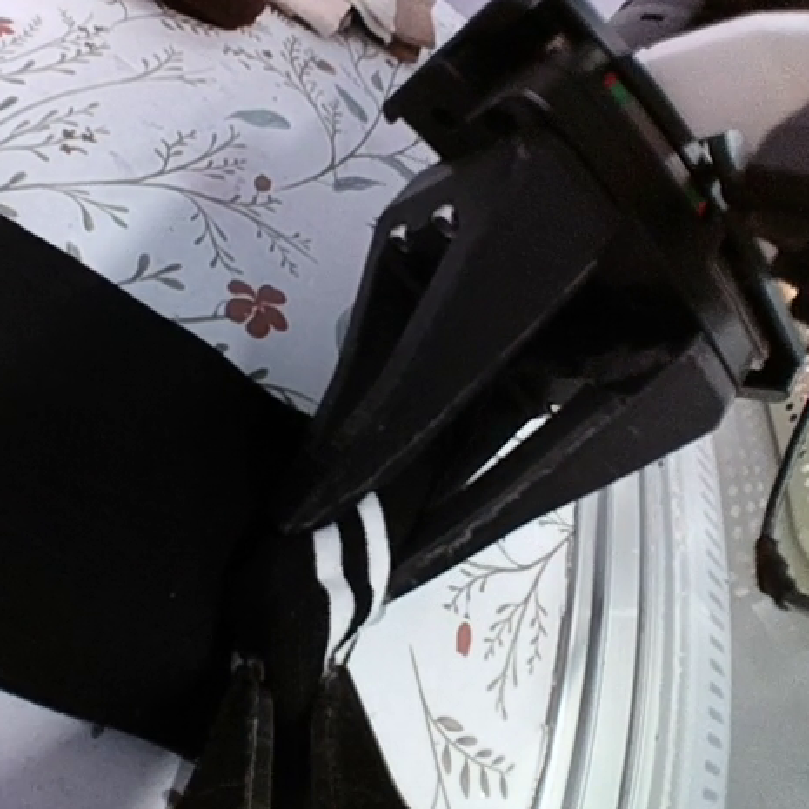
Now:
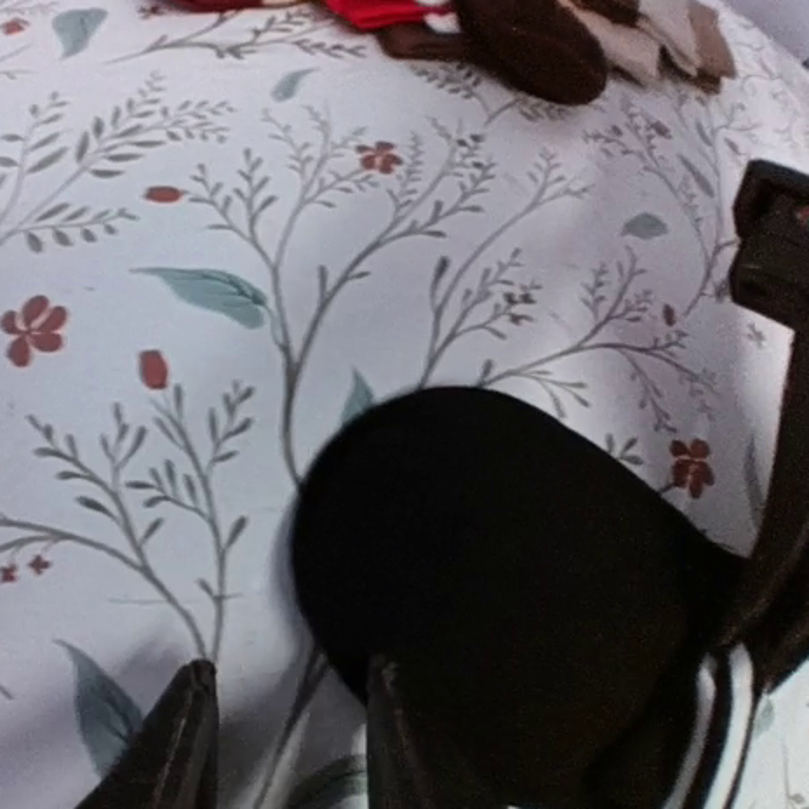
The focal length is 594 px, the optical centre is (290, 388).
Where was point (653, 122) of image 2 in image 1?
[316, 59]
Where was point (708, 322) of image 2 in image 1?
[316, 201]
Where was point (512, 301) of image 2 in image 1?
[70, 136]
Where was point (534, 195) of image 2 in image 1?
[139, 73]
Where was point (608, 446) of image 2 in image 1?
[138, 263]
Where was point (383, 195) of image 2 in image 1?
out of view
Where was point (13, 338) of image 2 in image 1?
out of view
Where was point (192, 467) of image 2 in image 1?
out of view
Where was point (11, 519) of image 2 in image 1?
out of view
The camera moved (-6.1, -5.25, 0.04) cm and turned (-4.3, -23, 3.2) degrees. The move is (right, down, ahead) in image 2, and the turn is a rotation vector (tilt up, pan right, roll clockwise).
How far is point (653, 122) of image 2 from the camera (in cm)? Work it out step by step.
Same point in image 1: (316, 59)
Lens distortion: too large to triangulate
Depth ≈ 20.1 cm
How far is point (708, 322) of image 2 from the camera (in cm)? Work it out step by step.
Same point in image 1: (316, 201)
Lens distortion: too large to triangulate
Depth ≈ 15.7 cm
